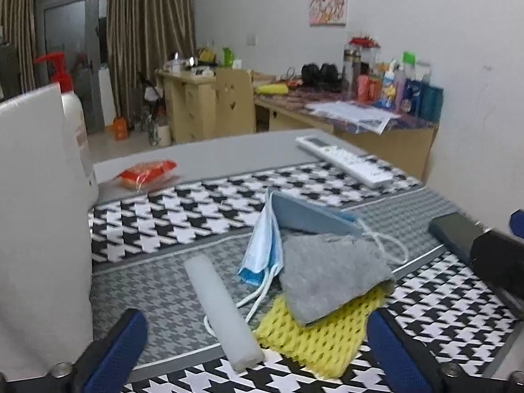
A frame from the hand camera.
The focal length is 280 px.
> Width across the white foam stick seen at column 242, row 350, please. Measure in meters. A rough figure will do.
Probably around 0.02 m.
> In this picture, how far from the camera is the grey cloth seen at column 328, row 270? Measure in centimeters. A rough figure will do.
It's roughly 19 cm from the lens.
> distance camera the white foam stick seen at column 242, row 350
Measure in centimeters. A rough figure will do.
About 16 cm.
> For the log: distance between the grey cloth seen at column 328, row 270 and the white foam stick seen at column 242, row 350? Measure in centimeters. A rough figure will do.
Roughly 8 cm in a straight line.
